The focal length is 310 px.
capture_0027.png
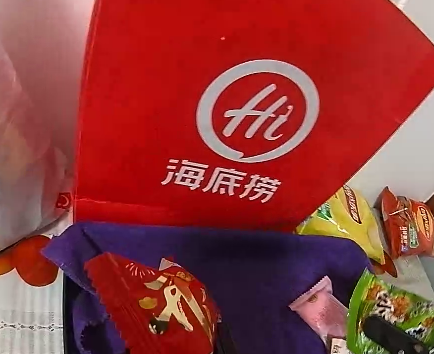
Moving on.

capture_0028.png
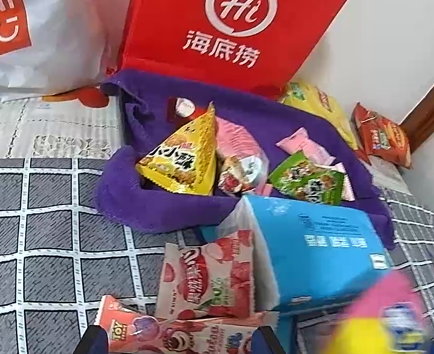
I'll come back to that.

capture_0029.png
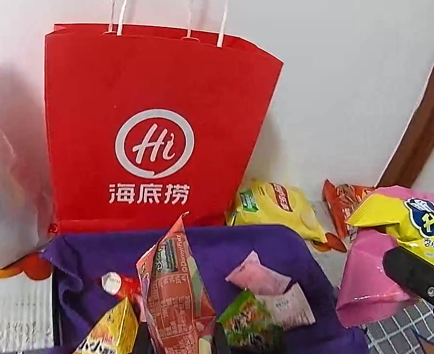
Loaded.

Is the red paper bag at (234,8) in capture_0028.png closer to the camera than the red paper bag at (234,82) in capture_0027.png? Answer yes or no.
No.
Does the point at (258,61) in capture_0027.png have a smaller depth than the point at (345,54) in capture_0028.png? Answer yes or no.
Yes.
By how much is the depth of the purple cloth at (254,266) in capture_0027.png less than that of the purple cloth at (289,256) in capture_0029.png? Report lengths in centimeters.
12.2 cm.
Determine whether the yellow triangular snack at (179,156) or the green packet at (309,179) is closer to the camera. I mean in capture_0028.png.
The yellow triangular snack.
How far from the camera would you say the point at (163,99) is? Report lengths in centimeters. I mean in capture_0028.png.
37.3 cm.
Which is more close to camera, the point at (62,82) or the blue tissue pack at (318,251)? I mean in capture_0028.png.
The blue tissue pack at (318,251).
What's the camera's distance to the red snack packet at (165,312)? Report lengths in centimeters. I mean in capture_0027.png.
8.6 cm.
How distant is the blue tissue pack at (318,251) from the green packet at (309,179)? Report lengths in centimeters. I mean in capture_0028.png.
11.5 cm.
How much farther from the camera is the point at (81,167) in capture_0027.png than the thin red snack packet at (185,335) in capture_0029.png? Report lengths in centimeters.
11.1 cm.
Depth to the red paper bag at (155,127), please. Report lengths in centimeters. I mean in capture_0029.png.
30.8 cm.
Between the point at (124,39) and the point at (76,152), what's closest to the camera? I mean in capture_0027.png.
The point at (124,39).
